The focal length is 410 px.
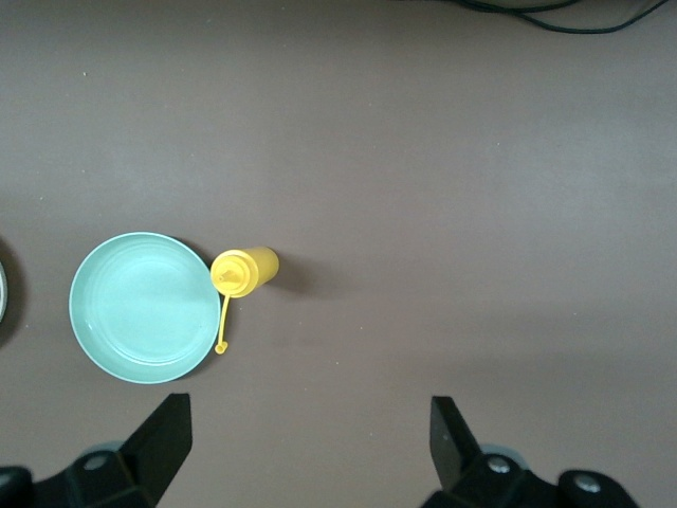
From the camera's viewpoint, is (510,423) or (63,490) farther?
(510,423)

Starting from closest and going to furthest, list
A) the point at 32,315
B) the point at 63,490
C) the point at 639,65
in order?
the point at 63,490 → the point at 639,65 → the point at 32,315

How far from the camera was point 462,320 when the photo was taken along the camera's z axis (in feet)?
1.77

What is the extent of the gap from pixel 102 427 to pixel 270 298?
11.91 inches

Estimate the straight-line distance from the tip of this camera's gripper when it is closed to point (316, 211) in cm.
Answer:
39.0

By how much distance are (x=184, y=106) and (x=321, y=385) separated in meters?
0.41

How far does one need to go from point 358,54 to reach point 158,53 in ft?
0.85

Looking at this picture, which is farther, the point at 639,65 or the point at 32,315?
the point at 32,315

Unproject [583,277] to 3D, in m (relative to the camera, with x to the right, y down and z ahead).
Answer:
(0.316, 0.029, 0.531)

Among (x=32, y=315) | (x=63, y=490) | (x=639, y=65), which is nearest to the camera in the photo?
(x=63, y=490)

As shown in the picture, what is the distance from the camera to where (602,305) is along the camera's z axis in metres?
0.53

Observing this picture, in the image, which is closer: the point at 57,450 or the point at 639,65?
the point at 639,65

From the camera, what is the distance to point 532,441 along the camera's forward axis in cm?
55.0

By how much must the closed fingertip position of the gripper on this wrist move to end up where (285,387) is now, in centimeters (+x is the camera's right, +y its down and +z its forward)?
(-6.5, 11.9, 39.1)

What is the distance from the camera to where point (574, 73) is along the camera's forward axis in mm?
512

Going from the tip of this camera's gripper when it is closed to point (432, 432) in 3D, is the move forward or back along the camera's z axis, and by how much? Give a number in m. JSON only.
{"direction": "back", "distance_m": 0.020}

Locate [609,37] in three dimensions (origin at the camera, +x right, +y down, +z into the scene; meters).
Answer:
(0.336, -0.273, 0.507)

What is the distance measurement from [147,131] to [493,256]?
1.578 ft

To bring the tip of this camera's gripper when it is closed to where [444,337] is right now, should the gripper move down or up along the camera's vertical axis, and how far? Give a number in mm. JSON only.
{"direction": "down", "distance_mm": 48}

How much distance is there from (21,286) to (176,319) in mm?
222

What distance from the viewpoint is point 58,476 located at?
0.10 m

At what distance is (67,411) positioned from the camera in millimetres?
567

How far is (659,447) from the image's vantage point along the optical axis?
545 mm

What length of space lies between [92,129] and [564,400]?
2.374ft

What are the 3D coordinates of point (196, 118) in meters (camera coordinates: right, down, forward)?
(-0.189, -0.179, 0.530)

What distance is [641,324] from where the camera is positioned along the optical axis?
1.749 ft

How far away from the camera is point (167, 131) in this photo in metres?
0.53
